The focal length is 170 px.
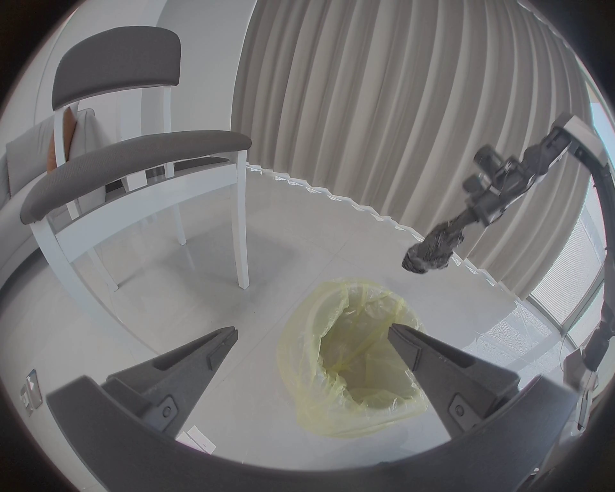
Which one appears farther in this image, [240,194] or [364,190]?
[364,190]

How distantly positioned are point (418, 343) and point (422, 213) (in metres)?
1.356

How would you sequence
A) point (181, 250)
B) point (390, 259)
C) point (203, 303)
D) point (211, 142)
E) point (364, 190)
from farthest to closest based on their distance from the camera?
point (364, 190)
point (390, 259)
point (181, 250)
point (203, 303)
point (211, 142)

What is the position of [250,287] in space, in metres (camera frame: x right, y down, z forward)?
(-0.197, 0.143, 0.551)

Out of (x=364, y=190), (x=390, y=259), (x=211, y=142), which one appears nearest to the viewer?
(x=211, y=142)

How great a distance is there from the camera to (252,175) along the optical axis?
60.24 inches

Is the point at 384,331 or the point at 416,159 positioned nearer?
the point at 384,331

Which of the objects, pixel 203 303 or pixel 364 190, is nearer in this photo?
pixel 203 303

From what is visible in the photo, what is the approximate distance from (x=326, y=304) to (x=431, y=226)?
1211 millimetres

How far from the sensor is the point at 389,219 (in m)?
1.271

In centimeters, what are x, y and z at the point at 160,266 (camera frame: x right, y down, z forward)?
(-57.4, 8.1, 51.7)

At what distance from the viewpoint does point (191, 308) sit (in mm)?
436

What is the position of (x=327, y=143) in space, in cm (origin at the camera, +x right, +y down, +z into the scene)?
(16.8, -85.4, 123.4)

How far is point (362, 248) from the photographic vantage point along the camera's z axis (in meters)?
0.871

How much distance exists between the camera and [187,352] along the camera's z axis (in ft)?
0.175

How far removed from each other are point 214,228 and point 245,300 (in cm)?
45.8

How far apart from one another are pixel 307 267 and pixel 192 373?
636 mm

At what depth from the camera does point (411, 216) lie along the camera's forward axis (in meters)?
1.144

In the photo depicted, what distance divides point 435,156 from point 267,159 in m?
1.521

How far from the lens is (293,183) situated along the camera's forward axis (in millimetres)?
1548

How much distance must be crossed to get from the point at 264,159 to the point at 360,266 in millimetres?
1518

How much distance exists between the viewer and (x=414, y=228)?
46.84 inches

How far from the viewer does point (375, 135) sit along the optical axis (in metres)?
1.026
